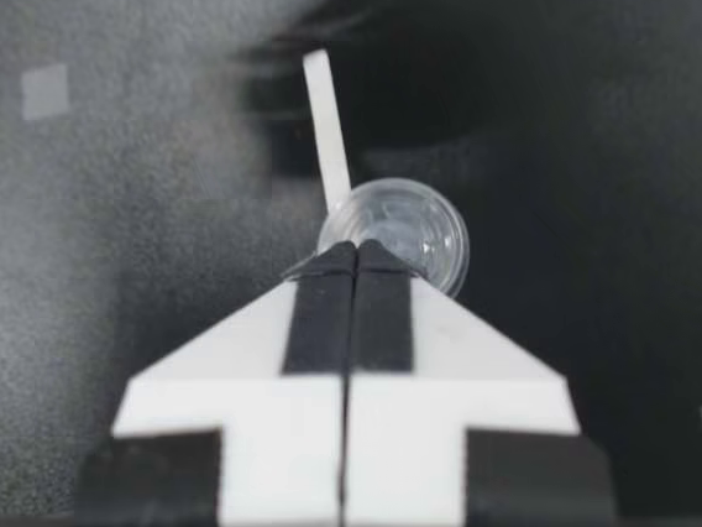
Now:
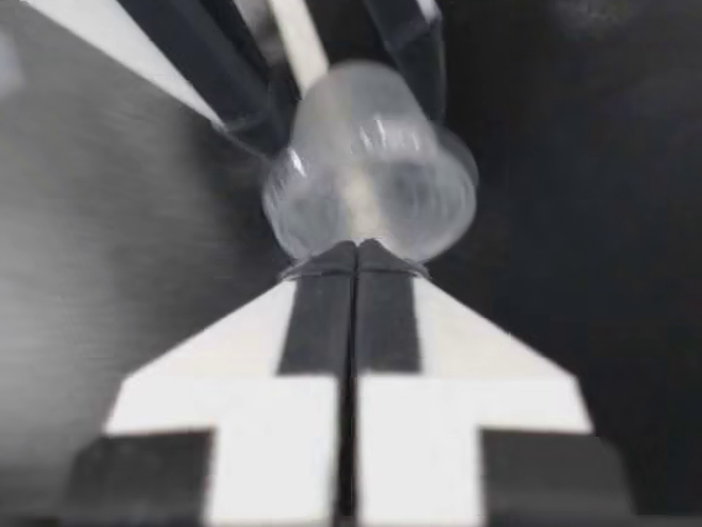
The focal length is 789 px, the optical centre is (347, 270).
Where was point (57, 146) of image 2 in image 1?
[87, 170]
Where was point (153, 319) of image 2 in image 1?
[145, 342]
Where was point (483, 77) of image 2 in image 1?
[475, 198]
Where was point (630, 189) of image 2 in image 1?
[577, 316]
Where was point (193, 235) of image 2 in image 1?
[198, 275]
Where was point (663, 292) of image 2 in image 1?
[588, 405]
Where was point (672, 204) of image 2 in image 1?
[608, 335]
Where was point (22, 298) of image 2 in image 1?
[23, 298]
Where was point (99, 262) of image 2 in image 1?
[105, 281]
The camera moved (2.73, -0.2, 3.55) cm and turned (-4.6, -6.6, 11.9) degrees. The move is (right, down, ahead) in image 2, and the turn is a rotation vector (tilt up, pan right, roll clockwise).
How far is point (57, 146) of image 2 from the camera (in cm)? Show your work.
Match in image 1: (87, 170)
Lens distortion: small
Corrected for the turn = (87, 170) rotated by (4.6, 6.6, -11.9) degrees = (161, 155)
Shift in x = 161 − 57 = 104 px
Pixels from centre = 161 − 347 = -186 px
Depth = (focal length × move right − pixels from centre × move ahead) ÷ shift = (789 × 2.73 − (-186) × 3.55) ÷ 104 = (2153.97 − (-660.3)) ÷ 104 = 2814.27 ÷ 104 = 27.1 cm
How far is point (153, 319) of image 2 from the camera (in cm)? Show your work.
Match in image 1: (145, 342)
Lens distortion: small
Corrected for the turn = (145, 342) rotated by (4.6, 6.6, -11.9) degrees = (252, 308)
Shift in x = 252 − 153 = 99 px
Pixels from centre = 252 − 347 = -95 px
Depth = (focal length × move right − pixels from centre × move ahead) ÷ shift = (789 × 2.73 − (-95) × 3.55) ÷ 99 = (2153.97 − (-337.25)) ÷ 99 = 2491.22 ÷ 99 = 25.2 cm
